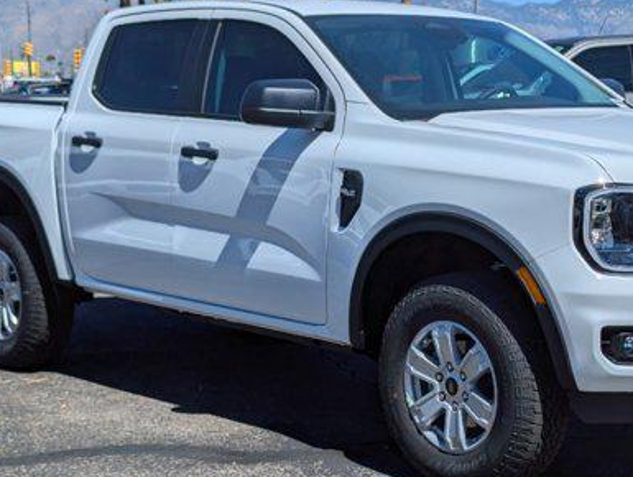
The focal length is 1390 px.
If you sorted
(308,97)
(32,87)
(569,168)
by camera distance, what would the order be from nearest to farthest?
1. (569,168)
2. (308,97)
3. (32,87)

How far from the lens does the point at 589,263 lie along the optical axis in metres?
4.82

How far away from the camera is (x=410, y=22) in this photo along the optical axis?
6.53 meters

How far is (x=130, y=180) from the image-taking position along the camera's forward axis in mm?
6792

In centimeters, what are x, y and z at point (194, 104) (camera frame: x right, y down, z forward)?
(-57, -63, 659)

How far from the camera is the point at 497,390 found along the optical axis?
16.7 ft

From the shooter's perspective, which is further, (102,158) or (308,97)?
(102,158)

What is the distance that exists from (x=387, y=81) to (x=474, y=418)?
1573 millimetres

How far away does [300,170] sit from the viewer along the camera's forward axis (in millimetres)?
5874

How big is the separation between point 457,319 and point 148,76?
2.48m

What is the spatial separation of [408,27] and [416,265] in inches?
53.6

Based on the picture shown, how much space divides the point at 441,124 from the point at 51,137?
2.60 m

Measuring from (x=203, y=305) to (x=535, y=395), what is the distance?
6.53 ft

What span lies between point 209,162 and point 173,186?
11.8 inches

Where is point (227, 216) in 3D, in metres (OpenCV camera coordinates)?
(-0.39, -0.10, 6.23)

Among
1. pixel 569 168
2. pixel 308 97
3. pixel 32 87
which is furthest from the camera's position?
pixel 32 87

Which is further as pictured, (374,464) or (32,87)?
(32,87)

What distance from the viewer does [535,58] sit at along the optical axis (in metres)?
6.72

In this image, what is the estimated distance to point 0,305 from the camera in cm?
778

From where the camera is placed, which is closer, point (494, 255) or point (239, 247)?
point (494, 255)

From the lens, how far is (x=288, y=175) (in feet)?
19.4

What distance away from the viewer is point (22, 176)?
7522 millimetres

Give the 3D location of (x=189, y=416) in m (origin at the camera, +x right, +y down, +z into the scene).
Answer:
(-0.61, 0.86, 6.72)
